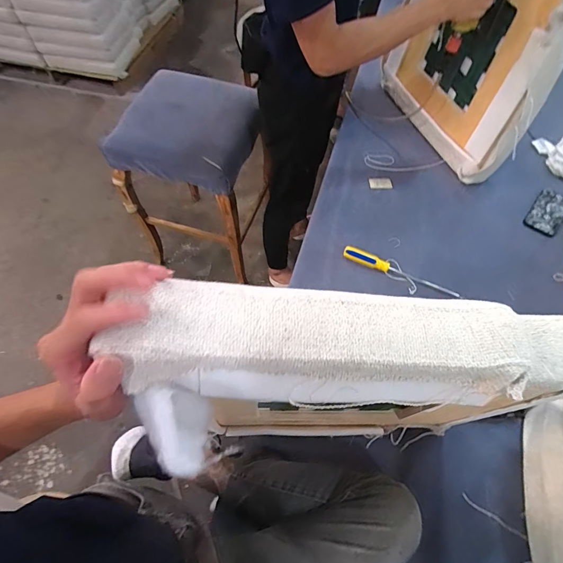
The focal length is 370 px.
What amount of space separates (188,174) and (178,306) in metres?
0.987

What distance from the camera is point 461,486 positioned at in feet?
2.100

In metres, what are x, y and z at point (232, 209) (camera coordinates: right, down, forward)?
(-0.174, -0.251, 1.322)

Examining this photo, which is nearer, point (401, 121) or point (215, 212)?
point (401, 121)

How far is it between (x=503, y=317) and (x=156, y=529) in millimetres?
461

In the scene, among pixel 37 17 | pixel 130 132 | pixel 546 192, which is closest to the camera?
pixel 546 192

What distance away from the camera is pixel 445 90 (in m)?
1.052

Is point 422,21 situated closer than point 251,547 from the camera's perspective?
No

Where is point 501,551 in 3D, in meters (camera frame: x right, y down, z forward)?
(0.370, 0.454, 0.583)

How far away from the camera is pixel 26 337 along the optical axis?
1.653 meters

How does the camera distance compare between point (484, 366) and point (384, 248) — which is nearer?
point (484, 366)

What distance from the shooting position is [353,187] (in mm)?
1035

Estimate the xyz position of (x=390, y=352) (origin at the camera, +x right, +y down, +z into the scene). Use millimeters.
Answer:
(86, 57, 283)

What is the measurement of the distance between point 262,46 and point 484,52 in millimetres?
551

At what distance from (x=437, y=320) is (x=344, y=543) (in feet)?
1.296

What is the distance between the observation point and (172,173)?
1.184m

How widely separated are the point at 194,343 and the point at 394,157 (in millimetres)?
988

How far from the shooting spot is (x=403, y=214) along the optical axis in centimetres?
97.0

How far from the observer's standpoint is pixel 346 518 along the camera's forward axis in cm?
52.4

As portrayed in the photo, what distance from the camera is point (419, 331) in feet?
0.968

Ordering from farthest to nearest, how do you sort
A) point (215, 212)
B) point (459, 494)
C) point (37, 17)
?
point (37, 17) → point (215, 212) → point (459, 494)

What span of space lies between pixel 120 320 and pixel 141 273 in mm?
39

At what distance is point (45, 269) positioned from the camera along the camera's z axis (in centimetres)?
187.5
